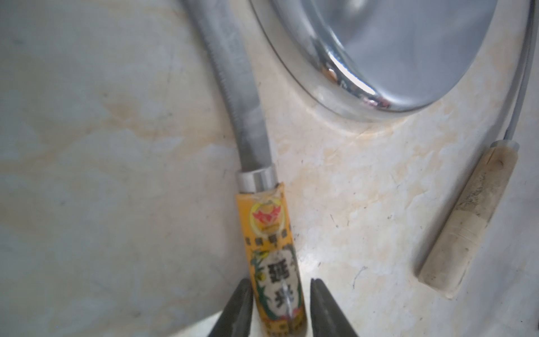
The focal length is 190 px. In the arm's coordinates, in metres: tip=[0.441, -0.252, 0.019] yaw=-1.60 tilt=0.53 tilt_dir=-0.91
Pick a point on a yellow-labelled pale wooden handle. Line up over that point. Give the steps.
Yellow-labelled pale wooden handle: at (457, 245)
Spot straight below the gripper: (276, 285)
Offset right in the image ≈ 0.137 m
Offset up in the image ≈ -0.001 m
Image right, in the arm's axes = (cos(yaw), sin(yaw)) = (cos(-1.60), sin(-1.60)) = (-0.029, -1.000)
Image up, in the arm's axes = (-sin(yaw), cos(yaw)) = (1.000, -0.029)
Move = offset right * image right + offset up * image up = 0.137 * (-0.029, -1.000) + (-0.001) * (1.000, -0.029) = (-0.005, -0.137) m
New position = tip + move = (0.441, -0.252) + (-0.005, -0.137) = (0.436, -0.389) m
Distance to move = sqrt((-0.005)^2 + (-0.137)^2) = 0.137 m
Lined up before moving (within 0.02 m)? 0.137 >= 0.02, so no
